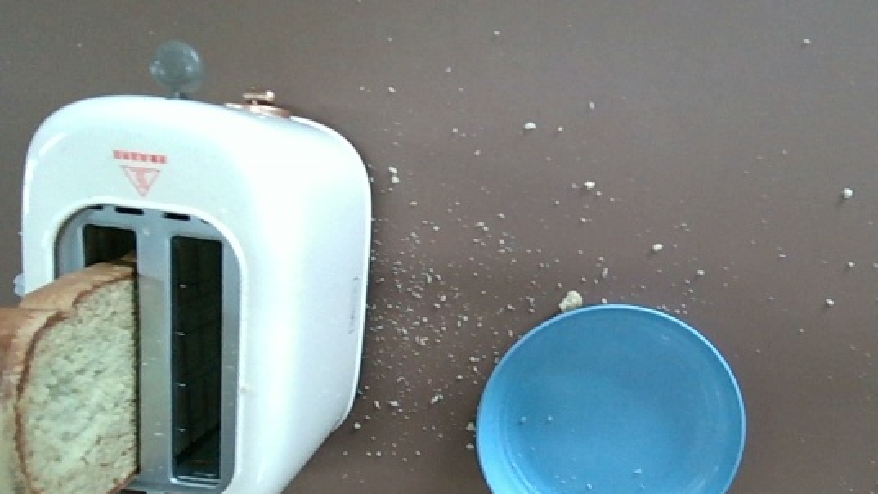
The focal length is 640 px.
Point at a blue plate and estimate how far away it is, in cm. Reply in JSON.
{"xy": [612, 419], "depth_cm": 48.3}
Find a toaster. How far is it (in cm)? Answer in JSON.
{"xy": [237, 203], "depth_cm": 29.1}
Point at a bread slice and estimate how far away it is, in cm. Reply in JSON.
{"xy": [71, 337], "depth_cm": 26.8}
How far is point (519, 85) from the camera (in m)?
0.433
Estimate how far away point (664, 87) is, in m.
0.434
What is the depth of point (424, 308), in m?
0.468
